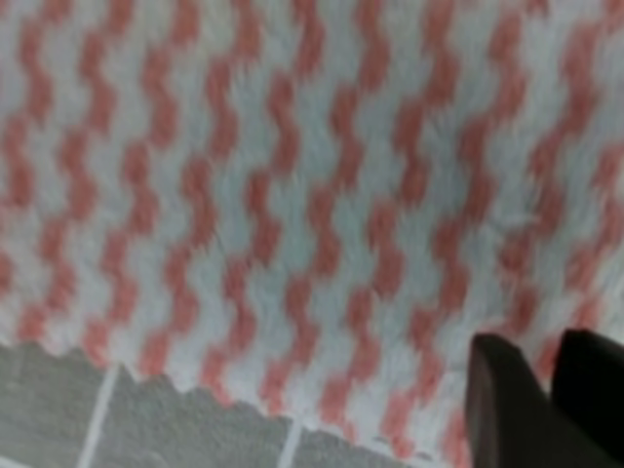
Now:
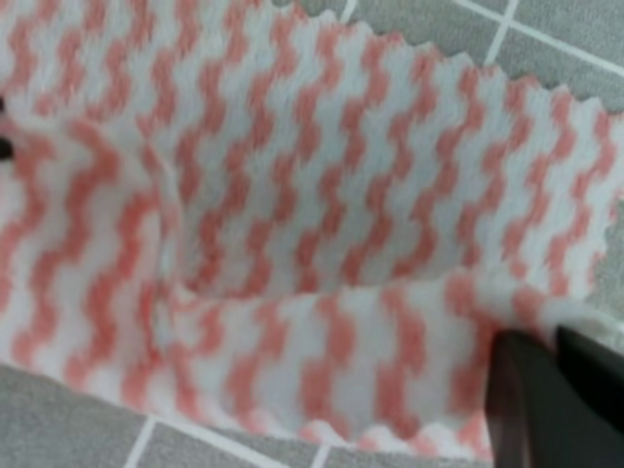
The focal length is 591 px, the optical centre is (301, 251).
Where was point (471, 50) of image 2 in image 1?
out of view
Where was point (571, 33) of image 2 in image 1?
out of view
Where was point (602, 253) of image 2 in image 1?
out of view
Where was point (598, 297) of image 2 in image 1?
out of view
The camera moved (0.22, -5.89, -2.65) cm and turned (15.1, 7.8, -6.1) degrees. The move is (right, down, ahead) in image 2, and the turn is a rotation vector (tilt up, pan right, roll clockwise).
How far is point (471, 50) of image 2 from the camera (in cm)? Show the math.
In image 1: out of view, so can't triangulate
Depth ~ 19.3 cm
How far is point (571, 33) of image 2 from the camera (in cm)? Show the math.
In image 1: out of view, so can't triangulate
Depth ~ 19.6 cm
